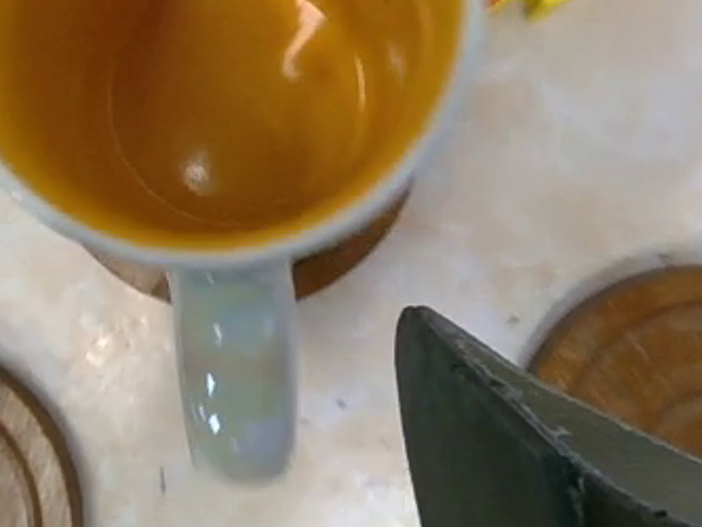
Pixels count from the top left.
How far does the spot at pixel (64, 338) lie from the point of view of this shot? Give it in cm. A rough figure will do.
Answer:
26 centimeters
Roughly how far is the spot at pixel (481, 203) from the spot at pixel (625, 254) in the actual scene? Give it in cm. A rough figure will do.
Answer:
4 centimeters
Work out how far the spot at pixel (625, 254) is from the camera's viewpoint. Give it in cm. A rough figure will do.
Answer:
27 centimeters
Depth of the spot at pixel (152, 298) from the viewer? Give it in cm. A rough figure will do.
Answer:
26 centimeters
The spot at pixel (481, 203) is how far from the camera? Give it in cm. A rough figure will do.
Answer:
27 centimeters
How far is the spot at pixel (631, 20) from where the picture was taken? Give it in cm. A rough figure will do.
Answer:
27 centimeters
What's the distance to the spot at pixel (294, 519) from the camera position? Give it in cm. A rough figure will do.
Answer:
27 centimeters
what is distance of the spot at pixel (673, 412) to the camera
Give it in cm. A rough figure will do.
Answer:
27 centimeters
